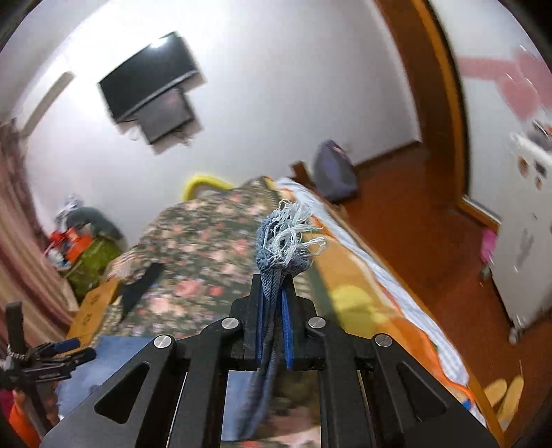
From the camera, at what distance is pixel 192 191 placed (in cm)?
157.9

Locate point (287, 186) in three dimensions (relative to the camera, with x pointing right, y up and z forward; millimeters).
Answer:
(52, 166, 947)

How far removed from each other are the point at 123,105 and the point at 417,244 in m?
2.093

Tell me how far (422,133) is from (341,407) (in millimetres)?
2310

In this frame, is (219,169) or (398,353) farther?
(219,169)

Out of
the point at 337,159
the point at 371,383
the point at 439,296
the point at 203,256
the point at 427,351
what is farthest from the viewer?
the point at 337,159

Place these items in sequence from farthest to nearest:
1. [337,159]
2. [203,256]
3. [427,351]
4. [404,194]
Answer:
[337,159], [404,194], [203,256], [427,351]

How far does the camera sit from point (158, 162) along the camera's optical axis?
142.1 centimetres

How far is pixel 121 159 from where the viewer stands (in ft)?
4.341

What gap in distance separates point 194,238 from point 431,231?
1173 mm

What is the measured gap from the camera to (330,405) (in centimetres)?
4.1

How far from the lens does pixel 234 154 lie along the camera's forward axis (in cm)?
153.7

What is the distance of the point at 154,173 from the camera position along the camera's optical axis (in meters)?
1.453

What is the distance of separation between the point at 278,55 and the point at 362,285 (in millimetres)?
1629

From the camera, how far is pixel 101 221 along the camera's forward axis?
1.379 m

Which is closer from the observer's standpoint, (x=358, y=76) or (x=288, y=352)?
(x=288, y=352)

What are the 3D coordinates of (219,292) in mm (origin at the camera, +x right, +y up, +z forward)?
(-123, -149, 441)

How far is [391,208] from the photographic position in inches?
48.93

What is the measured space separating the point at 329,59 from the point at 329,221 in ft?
4.849

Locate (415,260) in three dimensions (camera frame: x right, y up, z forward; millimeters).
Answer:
(680, -173, 879)

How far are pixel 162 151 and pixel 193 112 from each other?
36.9cm

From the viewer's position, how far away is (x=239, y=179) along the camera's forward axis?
163.9 centimetres
